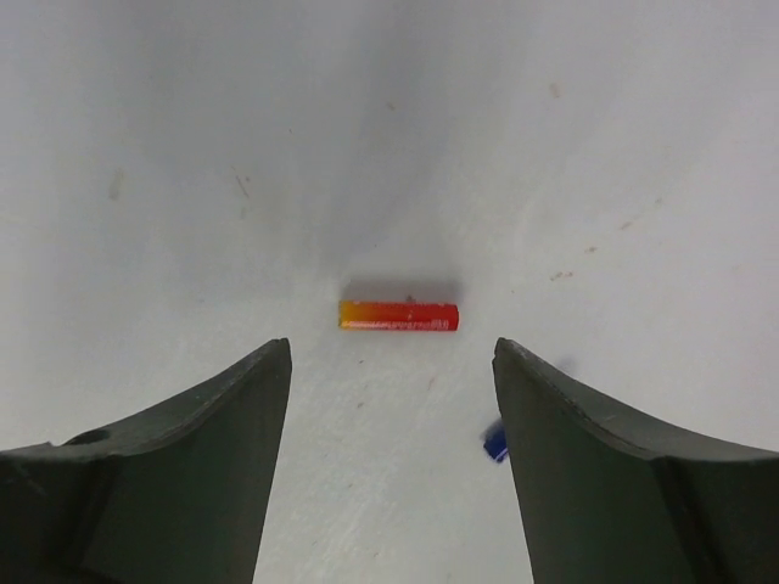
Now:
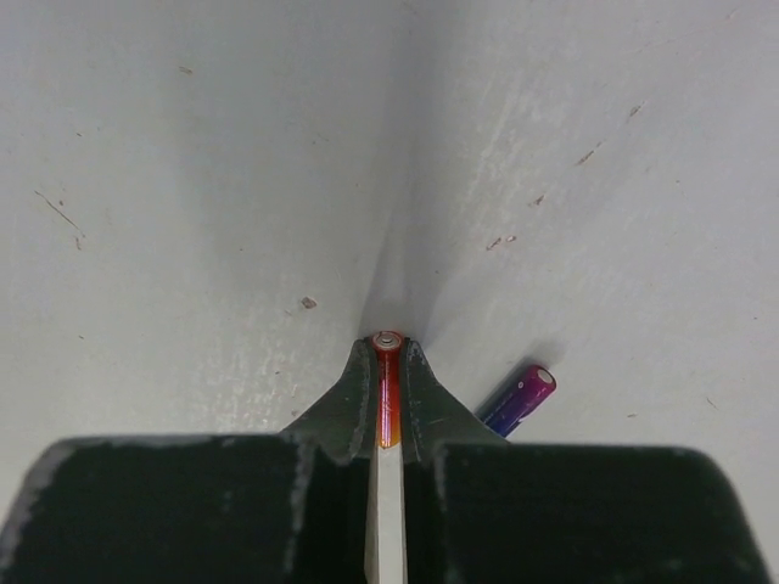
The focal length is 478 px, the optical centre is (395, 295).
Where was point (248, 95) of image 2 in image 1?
[429, 133]
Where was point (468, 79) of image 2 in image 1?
[569, 158]
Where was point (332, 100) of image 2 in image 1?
[483, 150]
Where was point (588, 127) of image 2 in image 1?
[632, 205]
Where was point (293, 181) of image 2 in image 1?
[436, 200]
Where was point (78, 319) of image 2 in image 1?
[208, 280]
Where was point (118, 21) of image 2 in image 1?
[362, 64]
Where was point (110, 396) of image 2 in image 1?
[196, 363]
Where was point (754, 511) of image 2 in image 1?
hidden
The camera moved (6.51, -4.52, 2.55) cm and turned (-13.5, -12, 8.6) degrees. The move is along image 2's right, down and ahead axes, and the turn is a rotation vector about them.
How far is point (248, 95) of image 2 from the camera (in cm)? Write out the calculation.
In image 1: (429, 133)
Lens distortion: small
Without the rotation = (429, 133) rotated by (13.5, 12, -8.6) degrees = (505, -27)
Shift in x = 505 - 248 = 257 px
Pixels from centre = 505 - 395 = 110 px
Depth = (focal length * move right - pixels from centre * move ahead) / shift = (478 * 6.51 - 110 * 2.55) / 257 = (3111.78 - 280.5) / 257 = 2831.28 / 257 = 11.0 cm
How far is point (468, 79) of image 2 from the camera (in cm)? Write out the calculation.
In image 1: (569, 158)
Lens distortion: small
Without the rotation = (569, 158) rotated by (13.5, 12, -8.6) degrees = (685, -40)
Shift in x = 685 - 468 = 217 px
Pixels from centre = 685 - 395 = 290 px
Depth = (focal length * move right - pixels from centre * move ahead) / shift = (478 * 6.51 - 290 * 2.55) / 217 = (3111.78 - 739.5) / 217 = 2372.28 / 217 = 10.9 cm
